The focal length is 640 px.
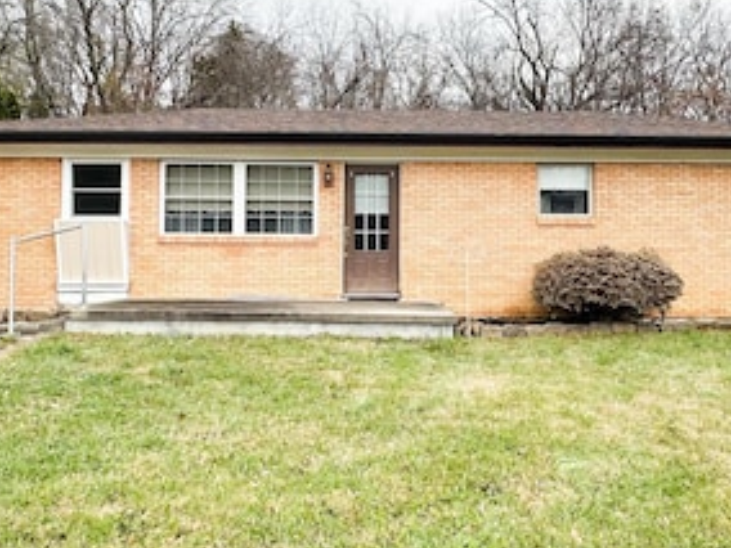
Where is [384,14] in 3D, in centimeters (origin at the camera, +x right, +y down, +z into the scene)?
(74, -982, 2348)

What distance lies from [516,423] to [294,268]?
18.4 ft

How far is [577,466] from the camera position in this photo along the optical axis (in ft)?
12.7

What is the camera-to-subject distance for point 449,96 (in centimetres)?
2413

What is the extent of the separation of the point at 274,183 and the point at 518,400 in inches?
227

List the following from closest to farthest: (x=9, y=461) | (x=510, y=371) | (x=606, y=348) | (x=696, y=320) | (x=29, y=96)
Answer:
1. (x=9, y=461)
2. (x=510, y=371)
3. (x=606, y=348)
4. (x=696, y=320)
5. (x=29, y=96)

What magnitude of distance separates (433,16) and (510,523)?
23303mm

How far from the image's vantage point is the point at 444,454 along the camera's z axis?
4.01m

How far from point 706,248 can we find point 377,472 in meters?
8.13

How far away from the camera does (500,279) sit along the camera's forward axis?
9.75 meters

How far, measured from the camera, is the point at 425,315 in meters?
8.42

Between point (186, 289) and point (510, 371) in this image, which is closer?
point (510, 371)

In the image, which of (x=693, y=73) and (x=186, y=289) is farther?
(x=693, y=73)

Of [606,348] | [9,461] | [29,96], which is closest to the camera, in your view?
[9,461]

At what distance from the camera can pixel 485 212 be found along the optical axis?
976cm

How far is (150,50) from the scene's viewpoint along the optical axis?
21.9 meters

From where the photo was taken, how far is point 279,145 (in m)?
9.56

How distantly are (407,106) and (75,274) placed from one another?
16621mm

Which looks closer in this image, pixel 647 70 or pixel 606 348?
pixel 606 348

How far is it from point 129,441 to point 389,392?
2.19m

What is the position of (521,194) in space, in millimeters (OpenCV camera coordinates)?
(2417, -1264, 9778)

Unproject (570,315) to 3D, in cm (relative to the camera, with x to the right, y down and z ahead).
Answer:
(294, 56, 912)

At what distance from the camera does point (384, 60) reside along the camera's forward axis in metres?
23.6
